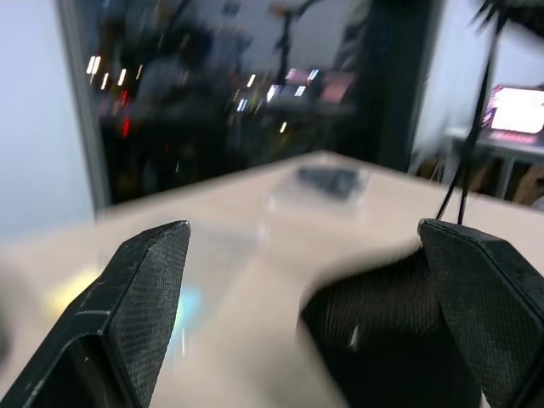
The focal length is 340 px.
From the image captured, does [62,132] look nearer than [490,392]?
No

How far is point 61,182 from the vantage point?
2.514 feet

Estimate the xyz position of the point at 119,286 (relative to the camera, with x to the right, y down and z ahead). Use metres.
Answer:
(-0.029, 0.015, 0.063)

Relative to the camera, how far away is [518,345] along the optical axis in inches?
2.39

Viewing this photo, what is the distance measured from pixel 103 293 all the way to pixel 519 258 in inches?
3.29

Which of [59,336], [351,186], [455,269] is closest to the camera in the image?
[59,336]

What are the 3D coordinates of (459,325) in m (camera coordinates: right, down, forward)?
(0.044, 0.029, 0.079)

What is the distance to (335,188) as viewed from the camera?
0.633m

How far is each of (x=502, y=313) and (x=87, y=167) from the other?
36.47 inches

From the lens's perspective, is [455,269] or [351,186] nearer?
[455,269]

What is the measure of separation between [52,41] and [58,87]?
9.3cm

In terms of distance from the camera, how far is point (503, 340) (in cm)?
6.4

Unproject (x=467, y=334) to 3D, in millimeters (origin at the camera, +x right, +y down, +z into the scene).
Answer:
(44, 29, 76)

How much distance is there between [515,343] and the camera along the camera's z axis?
2.41 inches

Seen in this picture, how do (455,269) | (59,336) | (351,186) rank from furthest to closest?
(351,186) > (455,269) > (59,336)

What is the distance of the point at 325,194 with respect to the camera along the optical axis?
0.643 meters

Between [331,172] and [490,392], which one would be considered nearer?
[490,392]

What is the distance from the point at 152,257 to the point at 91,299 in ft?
0.052

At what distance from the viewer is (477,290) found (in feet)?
0.236

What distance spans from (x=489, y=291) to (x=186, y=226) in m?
0.079

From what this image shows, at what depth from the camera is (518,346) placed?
2.39 inches

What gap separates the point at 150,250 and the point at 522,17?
0.216 metres

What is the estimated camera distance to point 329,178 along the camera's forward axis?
66.2 cm
